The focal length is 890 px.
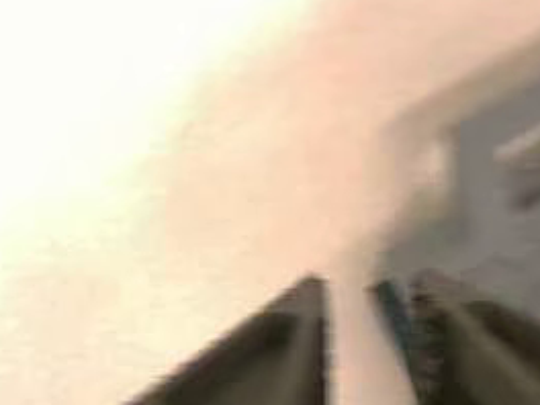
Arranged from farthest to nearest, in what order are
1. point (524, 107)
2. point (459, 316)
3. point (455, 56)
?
point (455, 56), point (524, 107), point (459, 316)

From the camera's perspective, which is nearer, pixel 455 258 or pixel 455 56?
pixel 455 258

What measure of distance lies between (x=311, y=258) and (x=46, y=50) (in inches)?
5.79

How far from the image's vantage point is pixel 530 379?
0.097 m

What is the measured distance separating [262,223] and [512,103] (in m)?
0.129

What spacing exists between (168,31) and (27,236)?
108mm

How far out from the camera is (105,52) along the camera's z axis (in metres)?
0.386

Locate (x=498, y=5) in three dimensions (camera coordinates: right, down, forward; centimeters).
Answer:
(9.9, -8.6, 37.7)

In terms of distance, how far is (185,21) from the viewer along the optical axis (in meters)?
0.384

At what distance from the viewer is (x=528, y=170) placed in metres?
0.308

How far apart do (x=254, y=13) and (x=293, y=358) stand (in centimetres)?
29.4

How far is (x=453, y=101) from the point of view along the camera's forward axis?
0.381m

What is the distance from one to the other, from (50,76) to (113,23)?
3.6 centimetres

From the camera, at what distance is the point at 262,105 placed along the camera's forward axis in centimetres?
38.4

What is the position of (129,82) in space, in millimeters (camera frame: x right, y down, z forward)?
(-60, -52, 386)

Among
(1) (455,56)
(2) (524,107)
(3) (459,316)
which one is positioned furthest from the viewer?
(1) (455,56)

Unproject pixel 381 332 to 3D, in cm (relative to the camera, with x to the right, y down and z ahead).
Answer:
(4.9, 5.6, 38.7)

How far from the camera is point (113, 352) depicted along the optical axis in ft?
1.290

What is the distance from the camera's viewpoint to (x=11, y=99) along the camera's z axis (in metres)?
0.389

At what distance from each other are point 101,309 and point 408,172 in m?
0.146

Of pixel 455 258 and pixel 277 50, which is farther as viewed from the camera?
pixel 277 50

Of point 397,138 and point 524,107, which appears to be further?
point 397,138

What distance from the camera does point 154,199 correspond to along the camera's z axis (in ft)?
1.275
